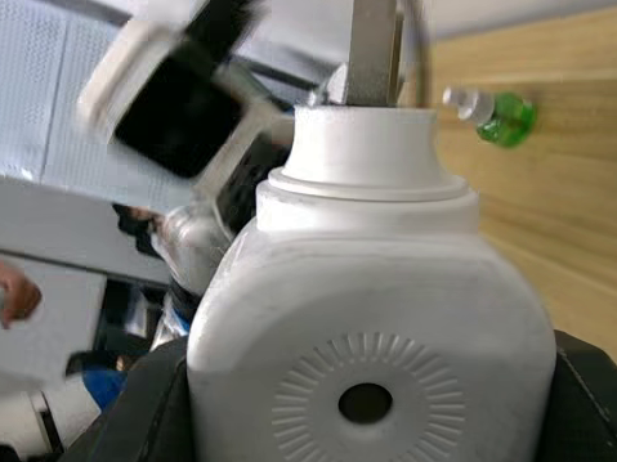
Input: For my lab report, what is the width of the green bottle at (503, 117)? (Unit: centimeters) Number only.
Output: 3.7
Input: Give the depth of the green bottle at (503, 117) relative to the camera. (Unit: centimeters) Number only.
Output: 43.9
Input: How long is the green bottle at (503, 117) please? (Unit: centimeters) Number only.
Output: 8.1
